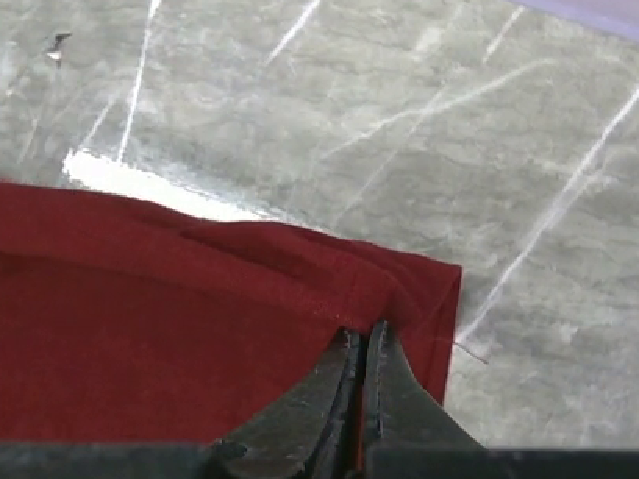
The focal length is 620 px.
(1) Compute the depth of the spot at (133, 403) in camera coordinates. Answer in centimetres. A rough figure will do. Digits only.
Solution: 29
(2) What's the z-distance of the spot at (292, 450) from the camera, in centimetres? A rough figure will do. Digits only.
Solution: 7
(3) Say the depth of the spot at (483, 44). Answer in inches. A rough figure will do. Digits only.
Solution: 11
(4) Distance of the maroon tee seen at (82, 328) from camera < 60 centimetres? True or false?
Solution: true
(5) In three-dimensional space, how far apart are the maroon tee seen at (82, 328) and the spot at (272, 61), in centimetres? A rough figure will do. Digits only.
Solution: 15
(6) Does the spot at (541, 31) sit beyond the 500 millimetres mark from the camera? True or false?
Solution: false
